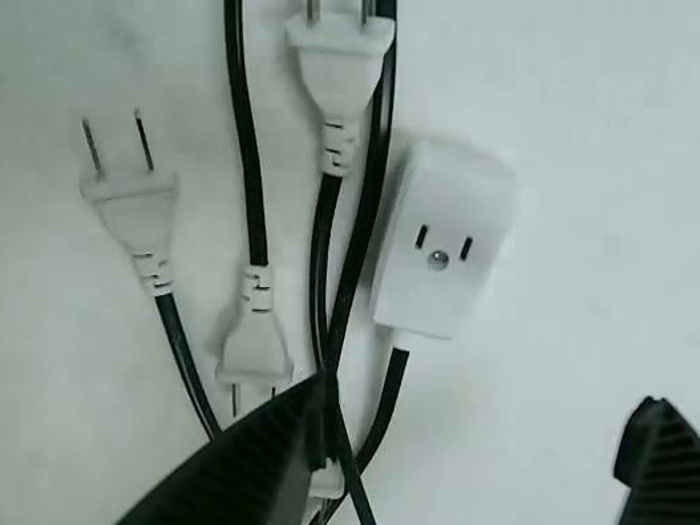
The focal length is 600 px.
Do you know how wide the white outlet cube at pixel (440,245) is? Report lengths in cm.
3.1 centimetres.
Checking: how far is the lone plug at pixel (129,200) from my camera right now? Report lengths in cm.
17.9 centimetres.
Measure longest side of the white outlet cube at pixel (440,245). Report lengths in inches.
2.1 inches.
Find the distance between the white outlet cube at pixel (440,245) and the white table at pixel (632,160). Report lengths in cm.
5.7 centimetres.
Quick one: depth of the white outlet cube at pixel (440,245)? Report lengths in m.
0.163 metres.
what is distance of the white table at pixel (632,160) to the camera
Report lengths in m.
0.165 metres.
